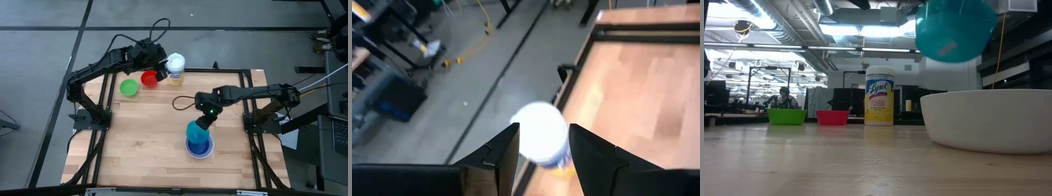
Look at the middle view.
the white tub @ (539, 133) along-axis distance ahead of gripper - 17 cm.
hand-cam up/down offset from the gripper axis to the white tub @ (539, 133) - 11 cm down.
